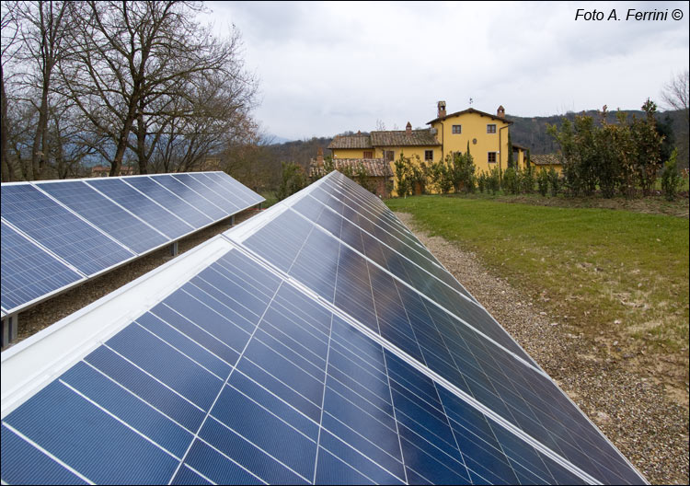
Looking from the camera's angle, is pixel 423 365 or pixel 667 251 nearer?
pixel 423 365

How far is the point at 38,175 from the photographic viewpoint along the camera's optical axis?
1505cm

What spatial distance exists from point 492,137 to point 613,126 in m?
34.0

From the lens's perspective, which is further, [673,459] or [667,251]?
[667,251]

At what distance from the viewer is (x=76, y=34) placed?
1557 centimetres

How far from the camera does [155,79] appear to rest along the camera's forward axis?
18.2m

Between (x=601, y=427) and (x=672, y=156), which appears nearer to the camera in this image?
(x=601, y=427)

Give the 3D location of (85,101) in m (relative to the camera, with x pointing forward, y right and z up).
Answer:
(17.52, -10.99, 5.97)

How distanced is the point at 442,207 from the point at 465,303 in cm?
1956

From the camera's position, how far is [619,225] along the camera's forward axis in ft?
43.9

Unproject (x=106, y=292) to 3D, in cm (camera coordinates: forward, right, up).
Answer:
(827, -477, -98)

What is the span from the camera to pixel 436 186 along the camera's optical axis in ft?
112

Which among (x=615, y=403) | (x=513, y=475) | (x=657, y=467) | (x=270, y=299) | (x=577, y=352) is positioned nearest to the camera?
(x=513, y=475)

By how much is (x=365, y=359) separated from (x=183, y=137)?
72.8 feet

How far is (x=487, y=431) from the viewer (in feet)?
7.28

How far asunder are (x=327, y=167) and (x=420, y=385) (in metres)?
31.3

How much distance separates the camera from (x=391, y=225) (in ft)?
33.3

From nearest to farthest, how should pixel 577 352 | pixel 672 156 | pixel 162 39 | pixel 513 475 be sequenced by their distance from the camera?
pixel 513 475, pixel 577 352, pixel 672 156, pixel 162 39

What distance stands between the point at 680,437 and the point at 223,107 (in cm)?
2123

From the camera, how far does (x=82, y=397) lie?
4.21ft

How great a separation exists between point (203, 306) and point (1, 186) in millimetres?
8486

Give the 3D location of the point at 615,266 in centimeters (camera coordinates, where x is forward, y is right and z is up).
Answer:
(1048, 683, -59)

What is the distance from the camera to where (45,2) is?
48.7 feet
